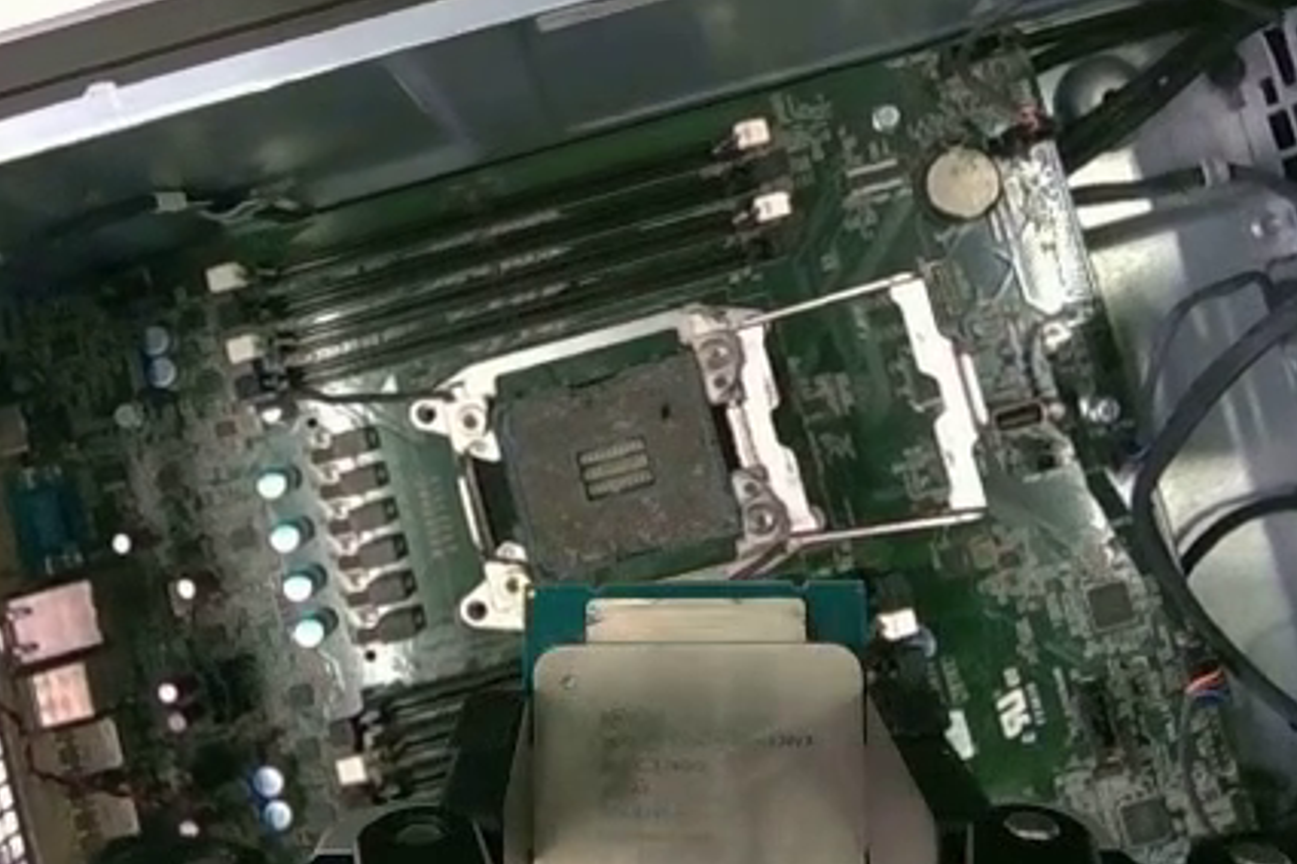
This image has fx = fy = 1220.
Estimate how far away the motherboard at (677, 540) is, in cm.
32.3
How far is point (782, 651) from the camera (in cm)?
15.6
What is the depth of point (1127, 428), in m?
0.33
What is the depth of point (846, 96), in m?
0.34
